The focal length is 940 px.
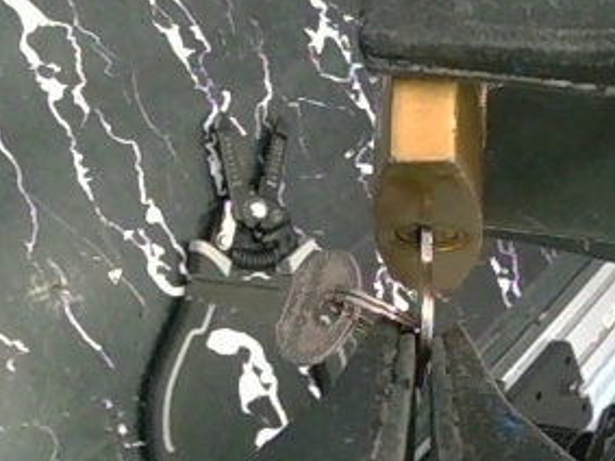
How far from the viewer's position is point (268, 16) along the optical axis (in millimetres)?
474

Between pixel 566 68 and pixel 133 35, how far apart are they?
0.34m

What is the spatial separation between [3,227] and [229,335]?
119 millimetres

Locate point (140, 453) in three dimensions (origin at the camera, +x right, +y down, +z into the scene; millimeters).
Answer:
(-71, 97, 423)

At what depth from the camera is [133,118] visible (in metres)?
0.42

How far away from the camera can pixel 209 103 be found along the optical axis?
0.45 meters

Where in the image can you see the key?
(427, 314)

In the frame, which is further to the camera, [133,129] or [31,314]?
[133,129]

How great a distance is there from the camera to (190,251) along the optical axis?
0.44 metres

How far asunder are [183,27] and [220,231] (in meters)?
0.10

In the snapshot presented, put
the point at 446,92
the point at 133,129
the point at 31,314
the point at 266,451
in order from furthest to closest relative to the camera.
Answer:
the point at 133,129
the point at 31,314
the point at 446,92
the point at 266,451

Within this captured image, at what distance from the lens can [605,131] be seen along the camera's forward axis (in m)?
0.17

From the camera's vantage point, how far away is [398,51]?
4.57 inches

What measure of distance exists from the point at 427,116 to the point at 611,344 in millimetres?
610

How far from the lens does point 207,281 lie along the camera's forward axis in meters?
0.44

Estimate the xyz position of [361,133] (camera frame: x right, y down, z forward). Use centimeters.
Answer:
(3.1, -5.3, 51.6)

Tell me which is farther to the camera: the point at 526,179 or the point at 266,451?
the point at 526,179

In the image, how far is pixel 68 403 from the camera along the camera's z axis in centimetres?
40.2
